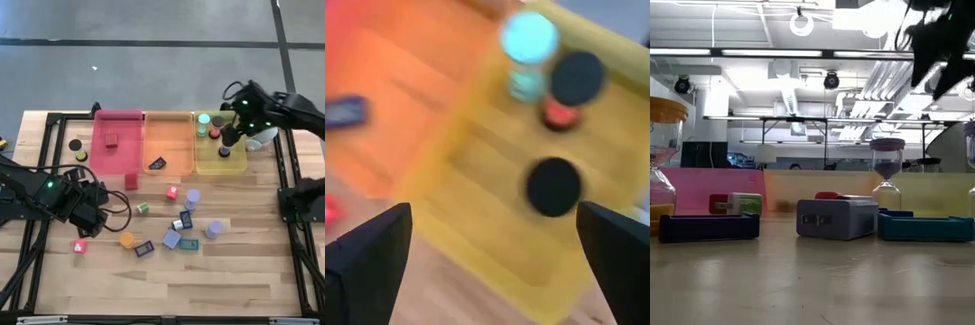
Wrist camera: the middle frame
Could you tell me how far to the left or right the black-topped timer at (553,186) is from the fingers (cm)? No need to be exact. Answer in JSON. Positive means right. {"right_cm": 5}
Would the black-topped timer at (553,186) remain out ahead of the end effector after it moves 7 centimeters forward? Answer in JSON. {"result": true}
